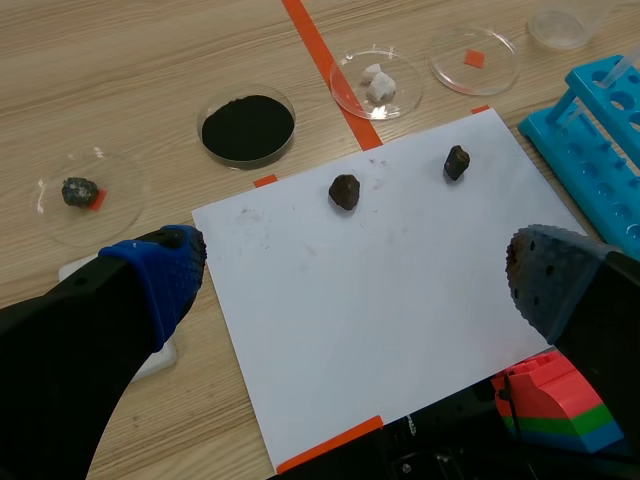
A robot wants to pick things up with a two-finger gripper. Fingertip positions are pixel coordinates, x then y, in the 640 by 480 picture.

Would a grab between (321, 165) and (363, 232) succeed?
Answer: Yes

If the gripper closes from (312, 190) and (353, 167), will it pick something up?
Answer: No

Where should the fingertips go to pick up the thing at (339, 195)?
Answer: [[335, 218], [358, 176]]

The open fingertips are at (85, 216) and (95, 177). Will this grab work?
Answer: Yes

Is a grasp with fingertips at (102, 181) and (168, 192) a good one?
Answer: No

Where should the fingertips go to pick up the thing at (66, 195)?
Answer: [[60, 216], [108, 178]]

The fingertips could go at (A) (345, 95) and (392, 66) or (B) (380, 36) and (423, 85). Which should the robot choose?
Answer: A

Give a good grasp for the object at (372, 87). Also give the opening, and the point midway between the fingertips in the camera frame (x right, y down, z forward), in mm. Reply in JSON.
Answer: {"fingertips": [[355, 95], [394, 77]], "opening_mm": 47, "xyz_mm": [51, -157, 382]}

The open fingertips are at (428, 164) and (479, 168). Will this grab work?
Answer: Yes

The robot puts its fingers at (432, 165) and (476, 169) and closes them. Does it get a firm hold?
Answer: Yes

